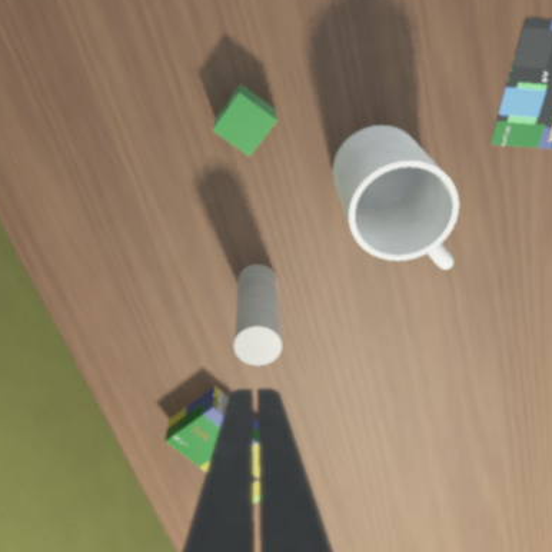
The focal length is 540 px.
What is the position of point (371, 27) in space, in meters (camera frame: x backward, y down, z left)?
(-0.351, -0.164, -0.063)

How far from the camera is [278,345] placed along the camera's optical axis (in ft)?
1.227

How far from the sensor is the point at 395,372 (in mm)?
500

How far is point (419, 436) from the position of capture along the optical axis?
1.774ft

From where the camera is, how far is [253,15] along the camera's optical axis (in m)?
0.344

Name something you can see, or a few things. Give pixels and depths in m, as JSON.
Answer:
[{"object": "cylinder", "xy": [258, 316], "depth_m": 0.376}, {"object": "card", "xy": [546, 82], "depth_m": 0.373}, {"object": "mug", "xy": [395, 198], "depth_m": 0.409}, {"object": "block", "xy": [245, 120], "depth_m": 0.349}]

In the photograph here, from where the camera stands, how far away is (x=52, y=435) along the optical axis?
31.46 inches

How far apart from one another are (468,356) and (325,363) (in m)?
0.125

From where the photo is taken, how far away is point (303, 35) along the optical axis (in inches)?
13.84

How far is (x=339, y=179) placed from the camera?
370 mm

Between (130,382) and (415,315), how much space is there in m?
0.260

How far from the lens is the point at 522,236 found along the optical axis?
0.434m

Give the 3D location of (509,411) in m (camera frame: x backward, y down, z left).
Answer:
(-0.527, 0.124, -0.216)

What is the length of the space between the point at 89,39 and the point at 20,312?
1.780 ft
